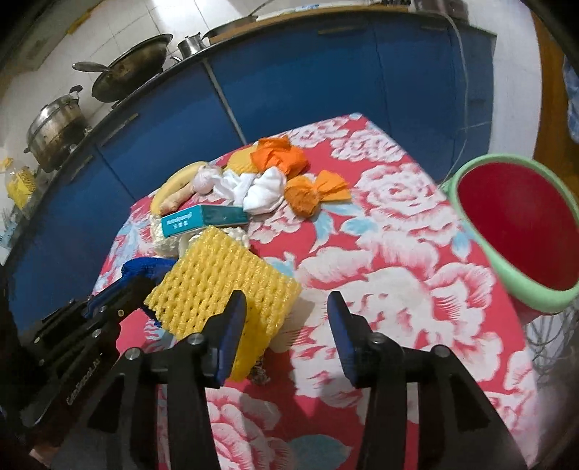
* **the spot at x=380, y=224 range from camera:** 189 mm.
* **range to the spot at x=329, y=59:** 438 mm.
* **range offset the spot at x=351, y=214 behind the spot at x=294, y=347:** 64 mm.
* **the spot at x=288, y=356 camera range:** 141 mm.
